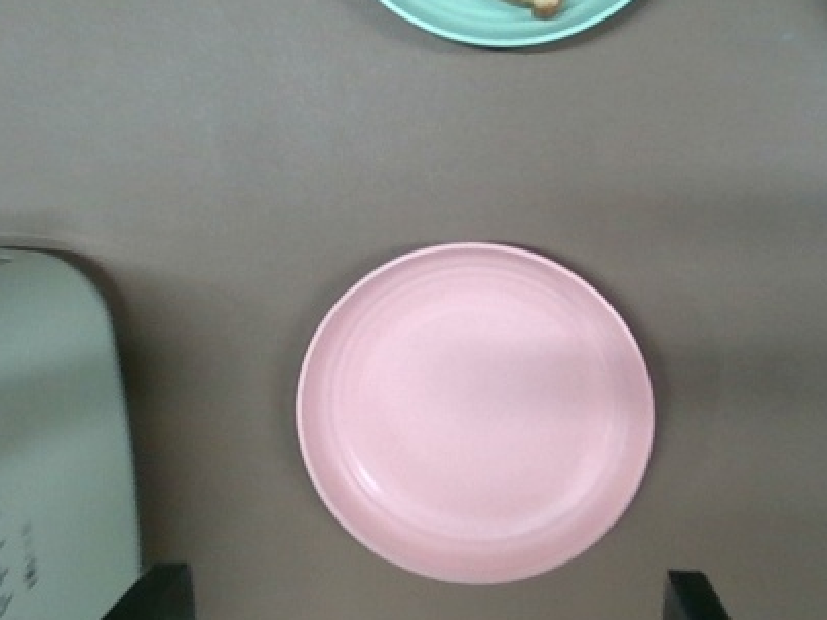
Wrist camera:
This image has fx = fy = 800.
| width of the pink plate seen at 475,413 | 0.203 m |
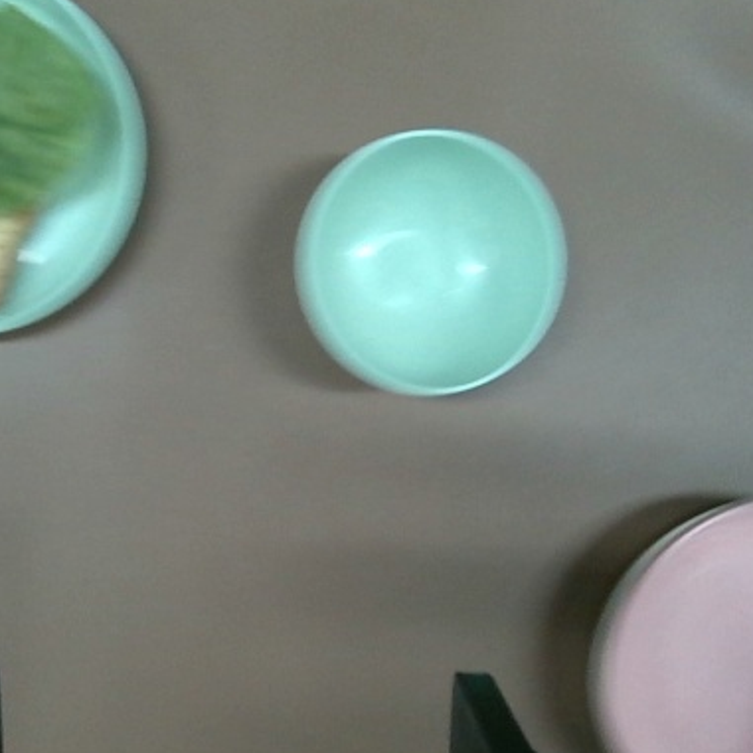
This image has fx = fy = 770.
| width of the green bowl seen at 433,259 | 0.141 m |
